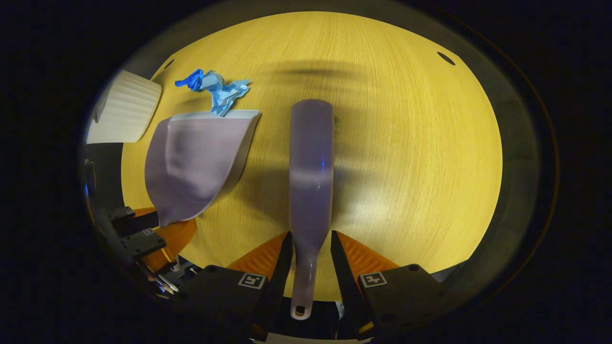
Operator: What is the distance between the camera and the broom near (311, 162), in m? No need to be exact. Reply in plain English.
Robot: The camera is separated from the broom near (311, 162) by 0.12 m.
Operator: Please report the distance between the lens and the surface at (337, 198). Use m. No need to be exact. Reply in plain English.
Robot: From the lens, the surface at (337, 198) is about 0.17 m away.
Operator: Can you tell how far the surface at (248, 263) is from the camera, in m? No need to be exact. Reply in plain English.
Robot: From the viewpoint of this photo, the surface at (248, 263) is 0.09 m away.
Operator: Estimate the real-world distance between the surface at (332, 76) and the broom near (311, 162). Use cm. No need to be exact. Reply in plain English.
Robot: distance from the surface at (332, 76) to the broom near (311, 162) is roughly 13 cm
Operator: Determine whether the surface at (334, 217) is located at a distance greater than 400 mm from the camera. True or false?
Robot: False.
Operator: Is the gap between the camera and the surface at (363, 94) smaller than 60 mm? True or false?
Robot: False.
